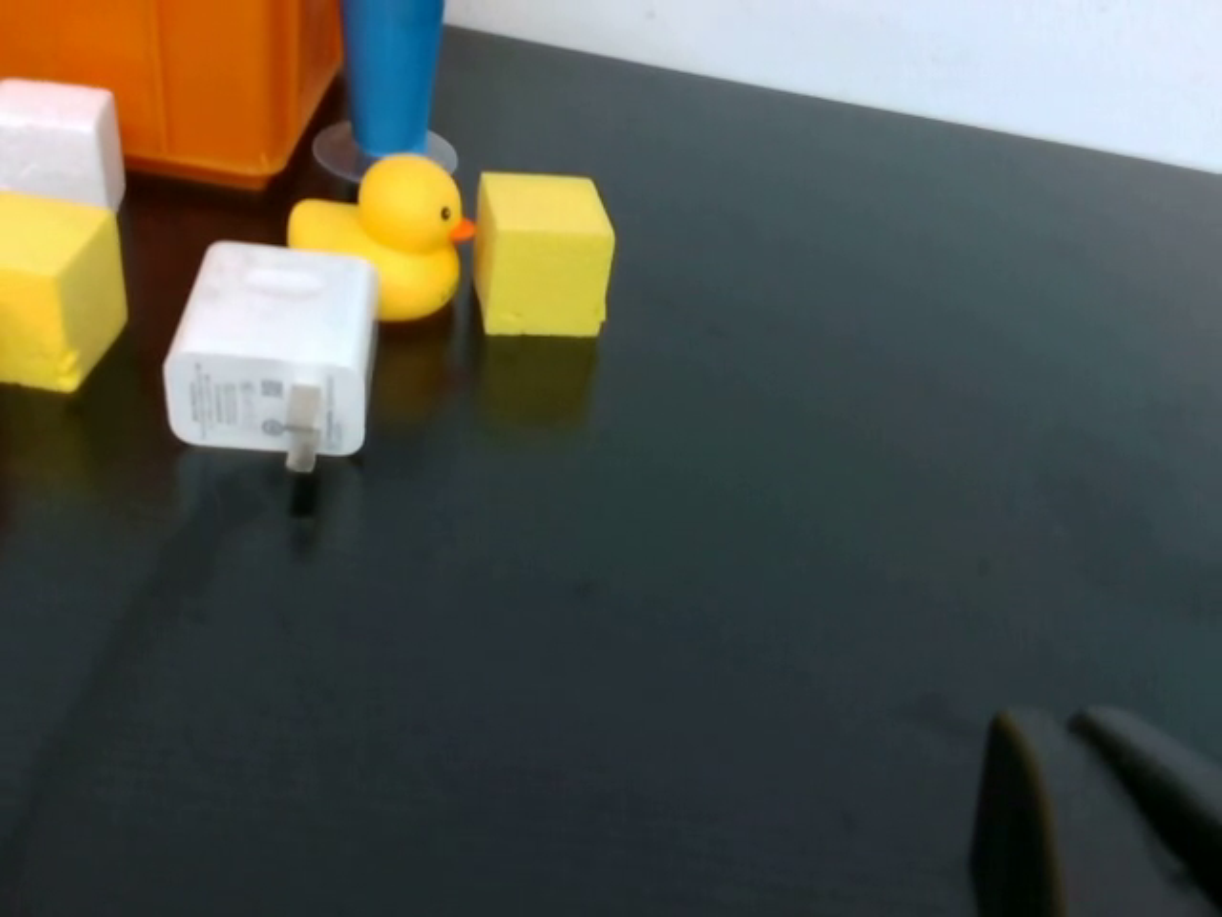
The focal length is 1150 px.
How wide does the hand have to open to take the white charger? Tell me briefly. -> The white charger is approximately 4.8 cm in width.
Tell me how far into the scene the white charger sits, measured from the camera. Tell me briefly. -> The white charger sits 29.7 cm from the camera.
